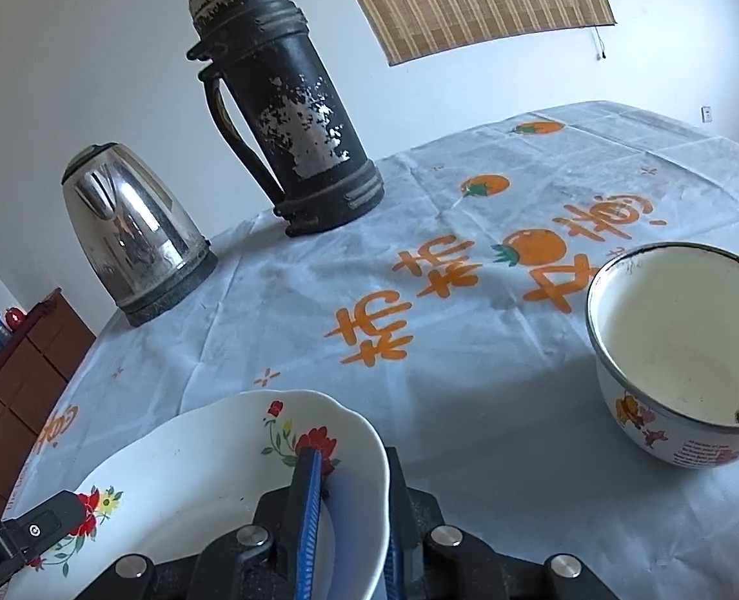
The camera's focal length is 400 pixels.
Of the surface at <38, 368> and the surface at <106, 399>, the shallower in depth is the surface at <106, 399>.
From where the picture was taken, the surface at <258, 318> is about 34 centimeters away.
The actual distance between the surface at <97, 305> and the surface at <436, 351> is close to 238 centimeters.
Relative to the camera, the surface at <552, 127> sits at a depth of 51 centimeters.
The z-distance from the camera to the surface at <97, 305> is 195 centimeters.
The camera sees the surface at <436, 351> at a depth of 23 centimeters.
